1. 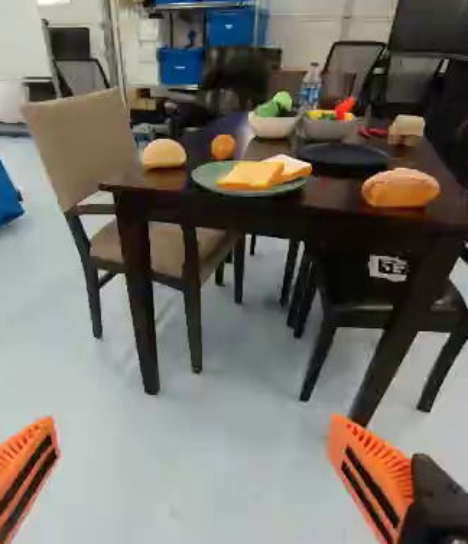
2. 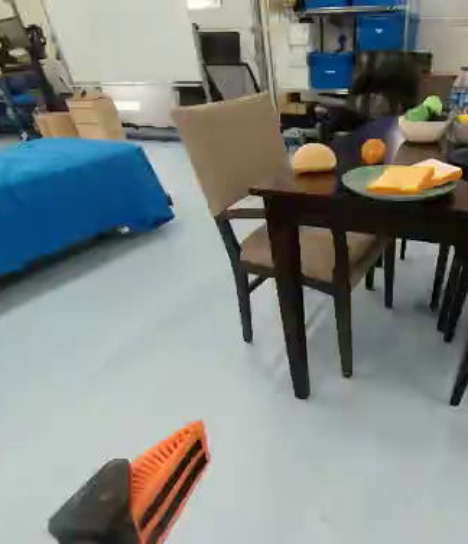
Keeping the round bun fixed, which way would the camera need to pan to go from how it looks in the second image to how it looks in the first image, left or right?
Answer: Right.
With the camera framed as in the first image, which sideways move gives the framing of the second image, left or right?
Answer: Left.
